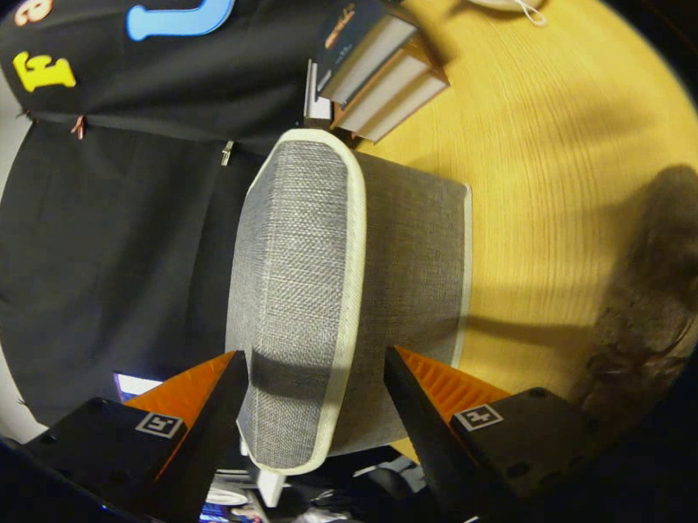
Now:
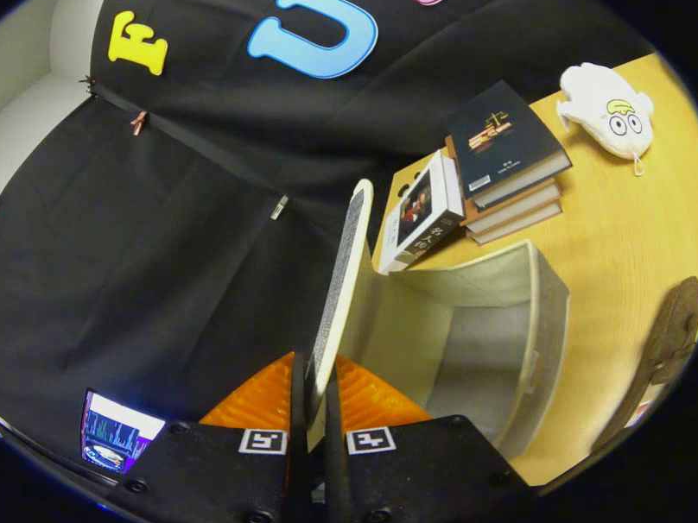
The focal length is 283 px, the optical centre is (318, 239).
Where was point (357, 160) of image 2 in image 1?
[279, 88]
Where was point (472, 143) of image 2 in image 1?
[327, 43]
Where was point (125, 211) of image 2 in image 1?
[95, 205]
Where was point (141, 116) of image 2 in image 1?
[79, 121]
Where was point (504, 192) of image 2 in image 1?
[356, 82]
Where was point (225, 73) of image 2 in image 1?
[126, 61]
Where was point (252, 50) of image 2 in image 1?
[135, 36]
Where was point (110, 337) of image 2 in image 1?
[119, 317]
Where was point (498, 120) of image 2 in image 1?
[346, 12]
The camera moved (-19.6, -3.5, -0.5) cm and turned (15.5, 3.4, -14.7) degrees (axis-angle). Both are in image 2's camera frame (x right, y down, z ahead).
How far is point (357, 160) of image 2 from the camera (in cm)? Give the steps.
Same point in image 1: (279, 88)
Lens distortion: too large to triangulate
Depth by eye ≈ 89.1 cm
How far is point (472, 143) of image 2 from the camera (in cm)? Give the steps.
Same point in image 1: (327, 43)
Lens distortion: too large to triangulate
Depth by eye ≈ 40.2 cm
